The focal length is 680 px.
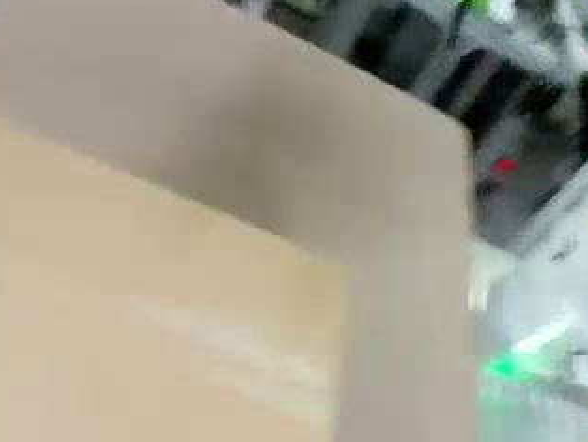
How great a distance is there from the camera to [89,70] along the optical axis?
2.170 feet

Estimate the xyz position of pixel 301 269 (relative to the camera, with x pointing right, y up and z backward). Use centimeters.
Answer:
(0.5, -3.3, -45.9)

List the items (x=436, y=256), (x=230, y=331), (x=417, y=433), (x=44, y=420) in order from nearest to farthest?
(x=44, y=420), (x=230, y=331), (x=417, y=433), (x=436, y=256)

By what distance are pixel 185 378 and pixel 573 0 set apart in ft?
7.048

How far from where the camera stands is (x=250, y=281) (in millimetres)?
433

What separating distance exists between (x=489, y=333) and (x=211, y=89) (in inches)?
18.50

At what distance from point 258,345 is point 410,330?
9.42 inches

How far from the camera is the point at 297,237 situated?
24.46 inches

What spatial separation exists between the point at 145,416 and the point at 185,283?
0.309ft

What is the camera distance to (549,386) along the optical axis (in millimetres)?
822

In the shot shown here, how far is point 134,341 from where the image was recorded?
1.207 ft

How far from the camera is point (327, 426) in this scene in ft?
1.277

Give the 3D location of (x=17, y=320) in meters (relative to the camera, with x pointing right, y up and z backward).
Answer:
(-0.149, -0.052, -0.345)

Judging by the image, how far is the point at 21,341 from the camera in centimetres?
33.8

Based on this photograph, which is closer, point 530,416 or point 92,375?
point 92,375

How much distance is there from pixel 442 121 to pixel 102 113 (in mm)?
457

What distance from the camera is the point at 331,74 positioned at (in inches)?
33.26

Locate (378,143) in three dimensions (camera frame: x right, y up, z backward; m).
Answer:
(0.097, 0.090, -0.784)

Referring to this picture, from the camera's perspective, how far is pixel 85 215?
1.345 feet

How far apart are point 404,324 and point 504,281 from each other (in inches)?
12.51

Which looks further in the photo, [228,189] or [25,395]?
[228,189]

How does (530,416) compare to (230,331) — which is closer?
(230,331)

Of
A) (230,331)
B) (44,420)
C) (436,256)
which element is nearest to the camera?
(44,420)
